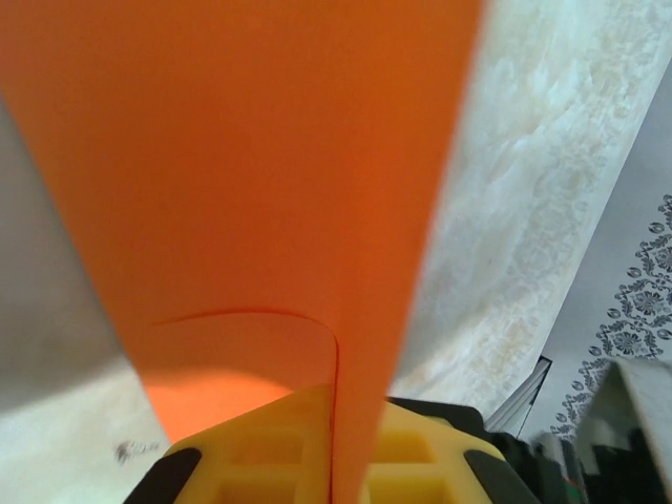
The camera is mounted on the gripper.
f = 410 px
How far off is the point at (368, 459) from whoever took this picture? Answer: 6.3 centimeters
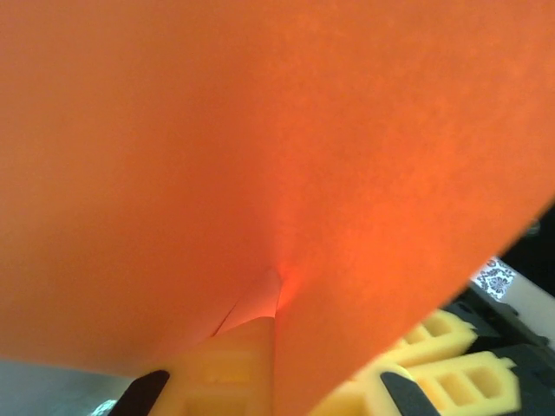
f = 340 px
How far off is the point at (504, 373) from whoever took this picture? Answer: 9.8 centimeters
